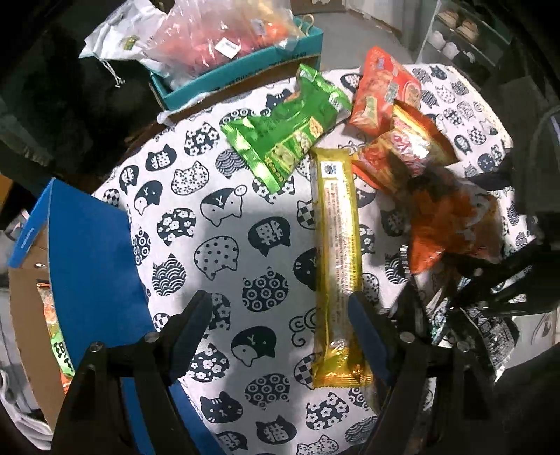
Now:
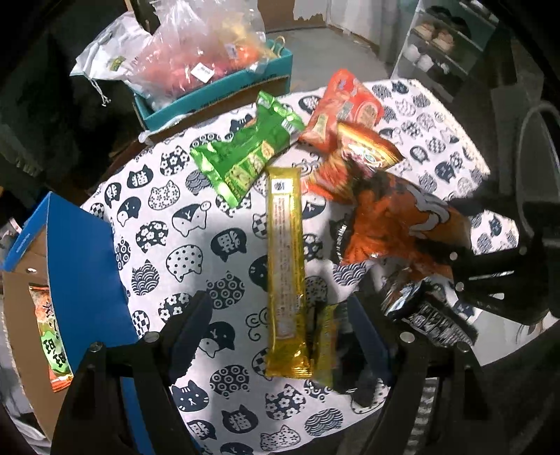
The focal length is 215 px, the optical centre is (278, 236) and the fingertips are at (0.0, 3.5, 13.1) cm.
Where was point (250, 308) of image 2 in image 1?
[295, 309]
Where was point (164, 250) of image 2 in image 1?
[191, 242]
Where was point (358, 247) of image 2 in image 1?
[424, 244]
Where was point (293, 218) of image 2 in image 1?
[348, 207]
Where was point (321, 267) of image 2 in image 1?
[374, 263]
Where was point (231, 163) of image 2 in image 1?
[272, 141]
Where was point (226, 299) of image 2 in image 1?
[267, 300]
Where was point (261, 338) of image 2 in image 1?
[306, 344]
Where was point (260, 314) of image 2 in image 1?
[306, 316]
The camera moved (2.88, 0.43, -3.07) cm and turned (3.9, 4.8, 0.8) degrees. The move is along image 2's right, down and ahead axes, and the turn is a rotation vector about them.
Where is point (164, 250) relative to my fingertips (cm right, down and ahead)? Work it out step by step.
Match in image 1: (191, 242)
Lens distortion: too large to triangulate
Depth ≈ 21.1 cm
Right of the camera ≈ -12.5 cm
Down from the camera ≈ 1.5 cm
From the fingertips = (right, down, depth) - fingertips = (-12.5, 1.5, 21.1) - (0.0, 3.5, 13.1) = (-12.5, -2.0, 8.0) cm
Between the fingers? no
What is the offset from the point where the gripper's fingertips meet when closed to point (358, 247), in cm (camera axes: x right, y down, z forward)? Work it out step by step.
Match in image 1: (424, 244)
Lens distortion: too large to triangulate
Depth ≈ 17.0 cm
Right of the camera ≈ 6.7 cm
Down from the camera ≈ 1.0 cm
From the fingertips = (right, down, depth) - fingertips = (6.7, 1.0, 17.0) - (0.0, 3.5, 13.1) = (6.7, -2.5, 3.9) cm
Between the fingers? no
